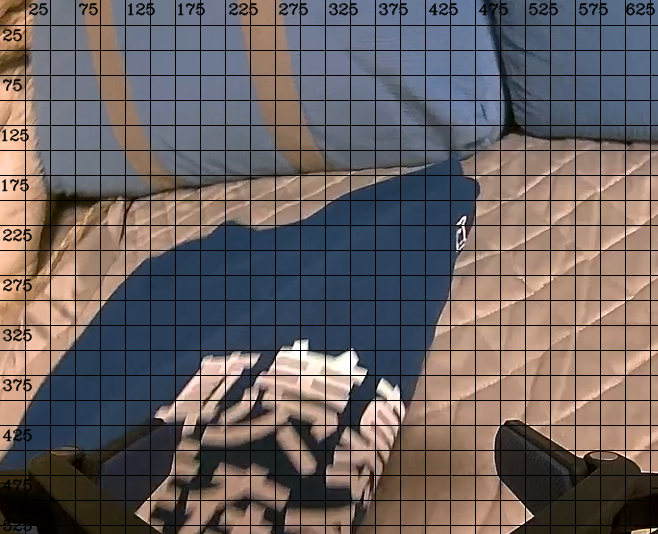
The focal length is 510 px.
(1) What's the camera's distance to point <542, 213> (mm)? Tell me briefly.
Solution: 336 mm from the camera.
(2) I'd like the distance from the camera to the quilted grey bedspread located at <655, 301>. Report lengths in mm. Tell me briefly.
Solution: 252 mm from the camera.
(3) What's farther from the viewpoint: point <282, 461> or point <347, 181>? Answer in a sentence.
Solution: Point <347, 181>, it's more distant.
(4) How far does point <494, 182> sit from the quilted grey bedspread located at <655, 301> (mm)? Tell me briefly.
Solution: 160 mm
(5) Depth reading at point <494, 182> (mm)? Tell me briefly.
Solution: Roughly 378 mm.
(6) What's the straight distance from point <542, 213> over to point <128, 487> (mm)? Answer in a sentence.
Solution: That's roughly 313 mm.
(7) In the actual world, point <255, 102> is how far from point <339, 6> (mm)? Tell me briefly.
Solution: About 120 mm.
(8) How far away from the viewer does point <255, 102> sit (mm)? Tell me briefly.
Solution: About 465 mm from the camera.
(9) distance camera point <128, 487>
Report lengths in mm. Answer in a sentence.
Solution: I'd say 101 mm.
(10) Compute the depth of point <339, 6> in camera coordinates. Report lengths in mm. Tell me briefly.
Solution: About 393 mm.
